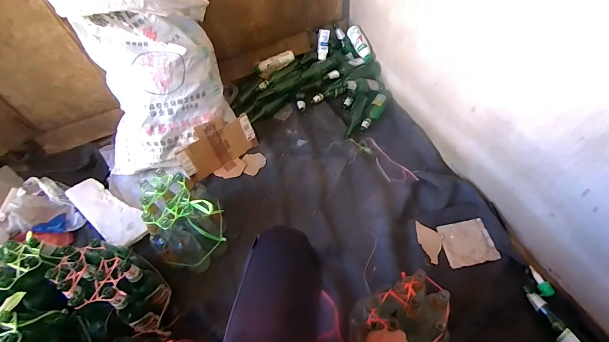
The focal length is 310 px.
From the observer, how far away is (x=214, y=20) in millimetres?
1337

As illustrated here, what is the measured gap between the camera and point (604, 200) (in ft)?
2.339

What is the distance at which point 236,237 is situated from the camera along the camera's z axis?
109.9cm

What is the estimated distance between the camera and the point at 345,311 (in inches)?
34.40

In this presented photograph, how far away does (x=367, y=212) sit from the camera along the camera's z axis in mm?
1082

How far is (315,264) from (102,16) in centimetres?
99.2

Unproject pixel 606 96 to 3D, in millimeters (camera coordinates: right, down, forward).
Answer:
(644, -158, 649)

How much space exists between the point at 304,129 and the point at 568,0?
3.122 feet

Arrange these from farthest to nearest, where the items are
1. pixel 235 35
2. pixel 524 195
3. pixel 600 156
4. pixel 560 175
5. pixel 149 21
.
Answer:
pixel 235 35 → pixel 149 21 → pixel 524 195 → pixel 560 175 → pixel 600 156

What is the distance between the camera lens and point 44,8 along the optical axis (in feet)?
3.438

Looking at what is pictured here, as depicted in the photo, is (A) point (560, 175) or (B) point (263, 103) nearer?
(A) point (560, 175)

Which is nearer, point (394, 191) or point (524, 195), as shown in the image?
point (524, 195)

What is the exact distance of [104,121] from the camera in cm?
142.1

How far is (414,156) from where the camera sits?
1282 millimetres

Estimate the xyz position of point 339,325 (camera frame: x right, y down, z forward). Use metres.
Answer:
(0.098, 0.431, 0.861)

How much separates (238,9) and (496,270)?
1.378m

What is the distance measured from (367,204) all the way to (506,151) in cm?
46.0

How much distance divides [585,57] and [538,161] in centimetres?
28.8

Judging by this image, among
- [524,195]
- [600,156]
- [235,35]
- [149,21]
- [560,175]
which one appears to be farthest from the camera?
[235,35]

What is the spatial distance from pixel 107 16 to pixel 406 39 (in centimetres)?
102.8

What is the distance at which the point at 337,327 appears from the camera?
86.9cm

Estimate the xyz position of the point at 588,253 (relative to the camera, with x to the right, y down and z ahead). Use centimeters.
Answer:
(74.6, 21.7, 78.9)

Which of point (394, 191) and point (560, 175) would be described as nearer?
point (560, 175)
